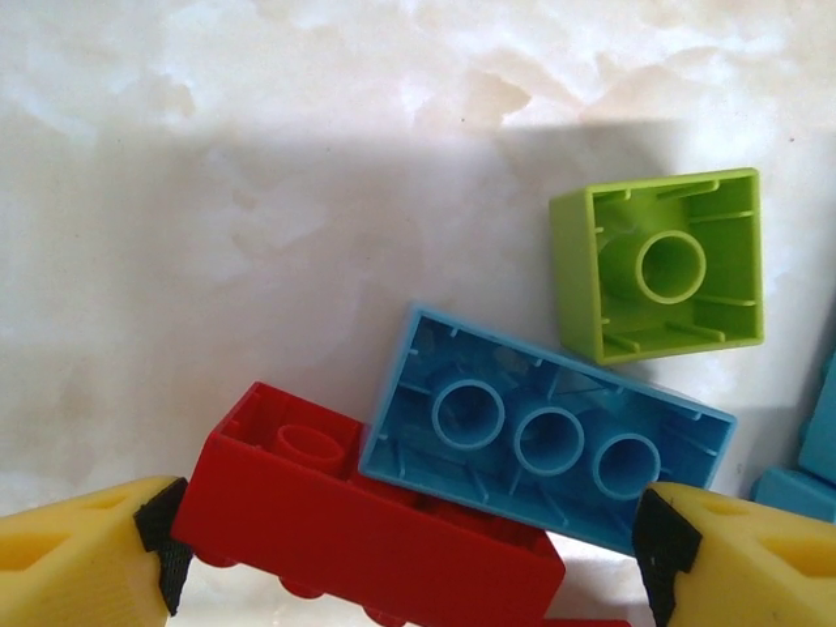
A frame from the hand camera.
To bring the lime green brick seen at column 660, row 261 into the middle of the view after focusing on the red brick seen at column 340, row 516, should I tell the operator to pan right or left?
right
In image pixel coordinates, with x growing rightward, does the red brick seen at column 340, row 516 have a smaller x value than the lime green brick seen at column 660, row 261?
yes
